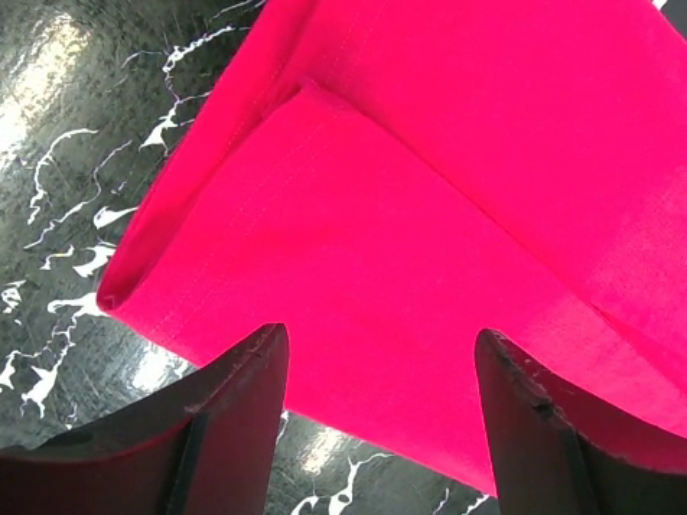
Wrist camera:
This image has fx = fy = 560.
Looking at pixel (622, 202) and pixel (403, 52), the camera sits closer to pixel (403, 52).
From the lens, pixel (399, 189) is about 21.8 centimeters away.
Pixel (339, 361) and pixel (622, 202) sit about 14.6 centimeters from each other.
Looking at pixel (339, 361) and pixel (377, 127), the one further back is pixel (339, 361).
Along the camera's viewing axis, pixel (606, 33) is 21.9 centimeters out.
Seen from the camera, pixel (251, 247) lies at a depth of 21.2 centimeters.
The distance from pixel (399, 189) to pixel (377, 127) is 2.8 centimeters.
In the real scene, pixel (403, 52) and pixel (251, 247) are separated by 9.0 centimeters, point to point.
